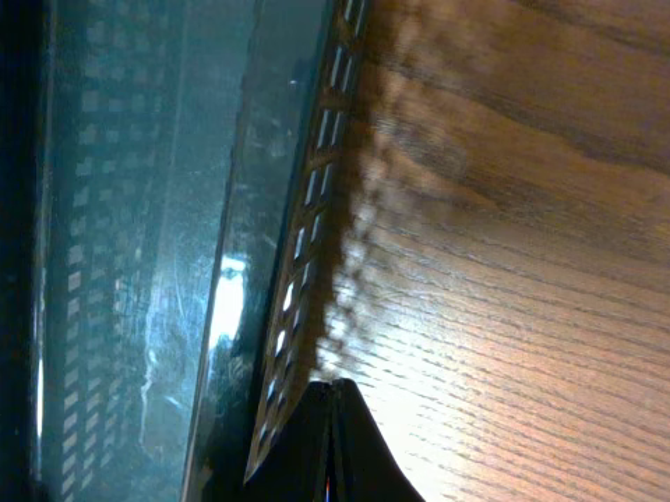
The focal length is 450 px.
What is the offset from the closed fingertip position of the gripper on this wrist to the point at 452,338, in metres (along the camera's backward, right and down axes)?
(-0.041, 0.037, -0.008)

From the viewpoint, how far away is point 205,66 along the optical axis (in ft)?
0.422

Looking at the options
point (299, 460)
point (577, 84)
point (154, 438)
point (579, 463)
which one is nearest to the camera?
point (299, 460)

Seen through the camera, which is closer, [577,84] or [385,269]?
[577,84]

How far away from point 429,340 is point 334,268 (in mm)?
36

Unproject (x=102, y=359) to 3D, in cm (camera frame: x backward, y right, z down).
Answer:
(-16.0, -8.3, 3.9)

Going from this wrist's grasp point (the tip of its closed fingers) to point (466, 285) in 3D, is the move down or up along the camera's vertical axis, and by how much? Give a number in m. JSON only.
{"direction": "up", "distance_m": 0.025}

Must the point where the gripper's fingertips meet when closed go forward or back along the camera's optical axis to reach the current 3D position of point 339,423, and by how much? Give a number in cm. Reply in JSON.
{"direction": "back", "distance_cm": 1.9}

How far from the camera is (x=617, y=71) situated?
0.109 m

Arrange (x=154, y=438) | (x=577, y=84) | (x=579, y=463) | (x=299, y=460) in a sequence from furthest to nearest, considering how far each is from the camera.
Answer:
(x=154, y=438)
(x=579, y=463)
(x=577, y=84)
(x=299, y=460)

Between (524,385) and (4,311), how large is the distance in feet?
0.561

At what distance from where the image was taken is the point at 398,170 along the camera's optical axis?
0.419 ft

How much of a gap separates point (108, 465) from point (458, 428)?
131mm

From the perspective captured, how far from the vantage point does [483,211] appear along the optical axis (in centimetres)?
12.5

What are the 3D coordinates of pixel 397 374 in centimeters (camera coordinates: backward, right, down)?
(-14.3, 2.0, 3.9)

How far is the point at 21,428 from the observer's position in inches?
6.73

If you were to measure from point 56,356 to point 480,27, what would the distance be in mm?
177

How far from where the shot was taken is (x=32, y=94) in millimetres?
142

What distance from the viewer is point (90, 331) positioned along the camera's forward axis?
159mm

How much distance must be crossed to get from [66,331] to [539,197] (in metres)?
0.163

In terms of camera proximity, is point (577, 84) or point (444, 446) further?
point (444, 446)

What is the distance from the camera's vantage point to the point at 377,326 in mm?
141

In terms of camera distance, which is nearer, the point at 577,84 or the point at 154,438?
the point at 577,84

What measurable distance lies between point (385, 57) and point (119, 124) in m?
0.084

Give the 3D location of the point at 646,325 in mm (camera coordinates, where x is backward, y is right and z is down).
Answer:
(-121, 83, 20)

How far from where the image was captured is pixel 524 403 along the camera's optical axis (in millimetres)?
135

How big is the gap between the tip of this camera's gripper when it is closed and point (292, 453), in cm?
3.0
